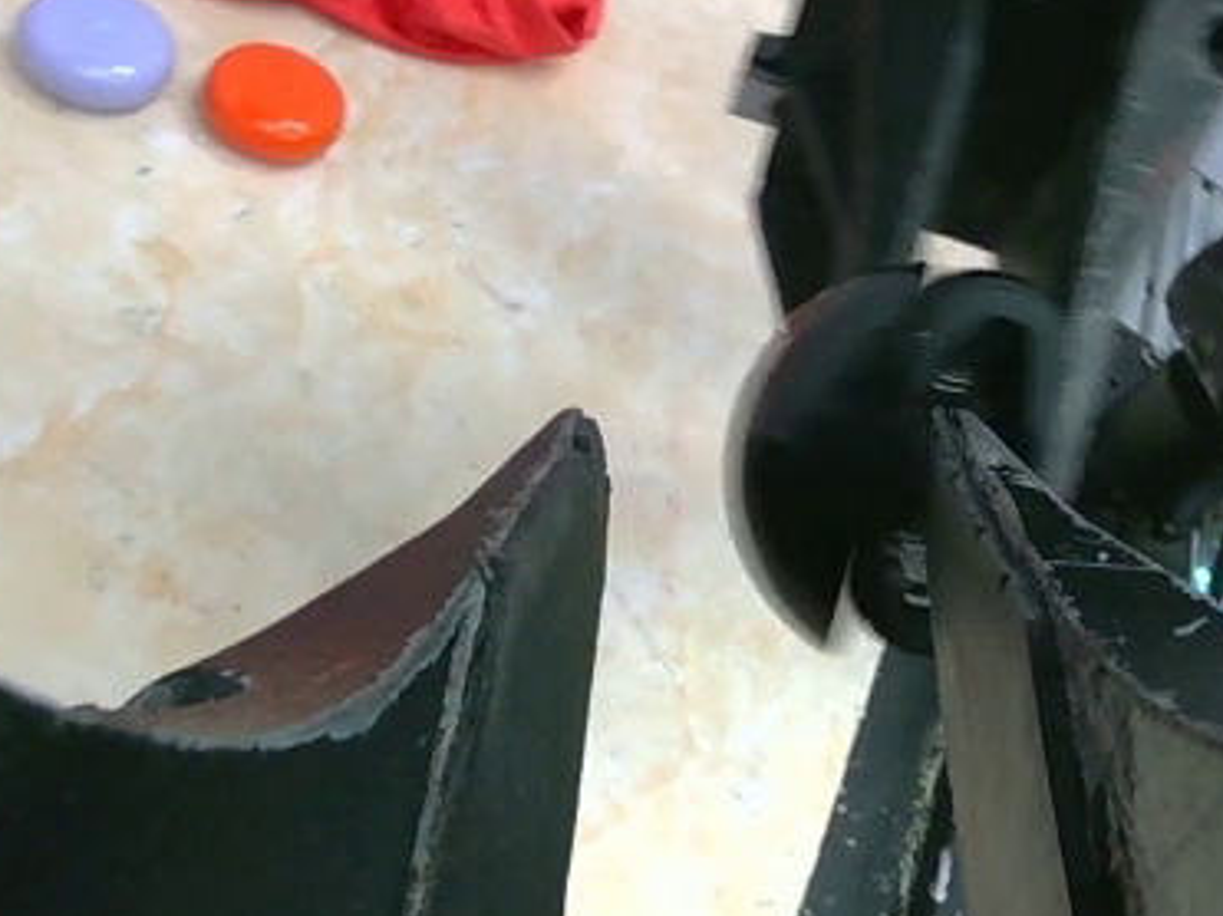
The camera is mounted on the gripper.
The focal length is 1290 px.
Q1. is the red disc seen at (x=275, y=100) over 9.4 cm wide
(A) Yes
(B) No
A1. B

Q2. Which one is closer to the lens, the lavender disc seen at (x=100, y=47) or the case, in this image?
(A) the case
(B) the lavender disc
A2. A

